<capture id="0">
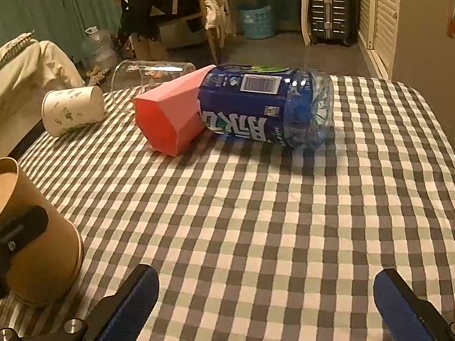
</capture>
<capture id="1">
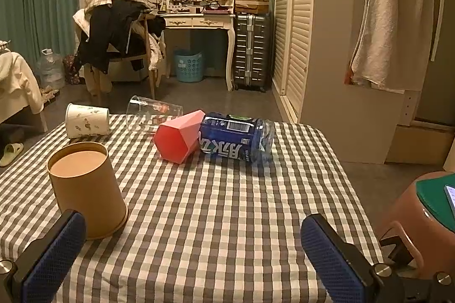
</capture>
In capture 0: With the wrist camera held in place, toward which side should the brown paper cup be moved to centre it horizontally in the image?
right
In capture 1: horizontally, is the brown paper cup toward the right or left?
left
